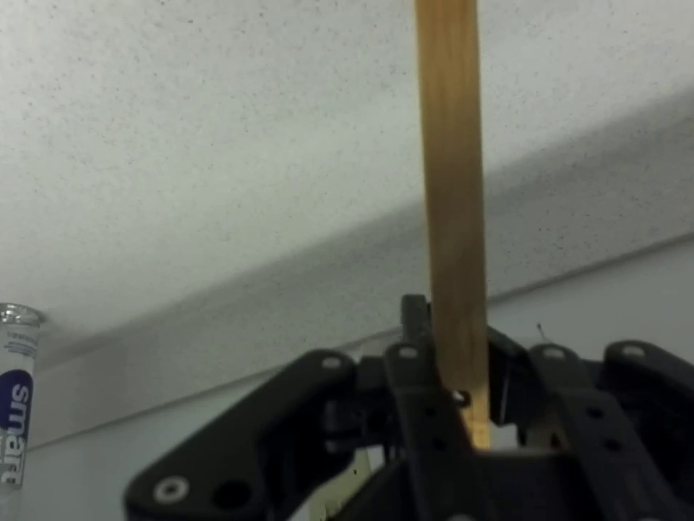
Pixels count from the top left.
(1) What's the camera's distance to the point at (43, 269) in m?
Solution: 0.517
(2) What's the camera's distance to the handle at (452, 181) in m?
Solution: 0.118
(3) What's the camera's distance to the point at (85, 363) in m?
Solution: 0.699
